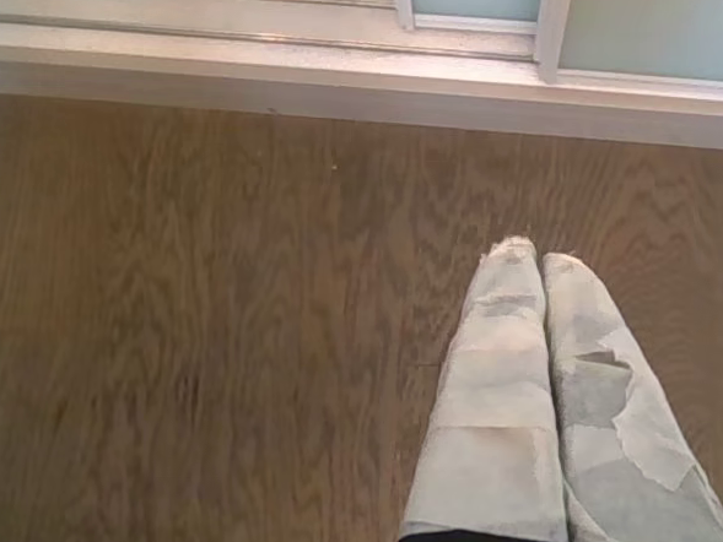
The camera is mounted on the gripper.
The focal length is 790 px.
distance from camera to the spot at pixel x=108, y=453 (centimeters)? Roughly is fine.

64 cm

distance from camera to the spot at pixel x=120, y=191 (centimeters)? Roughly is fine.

71 cm

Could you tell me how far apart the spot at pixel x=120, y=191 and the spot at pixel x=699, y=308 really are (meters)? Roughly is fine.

0.49 m

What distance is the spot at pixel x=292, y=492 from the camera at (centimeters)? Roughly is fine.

62 cm

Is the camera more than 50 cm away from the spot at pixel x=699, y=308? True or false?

True

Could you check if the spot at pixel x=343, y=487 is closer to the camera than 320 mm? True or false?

False

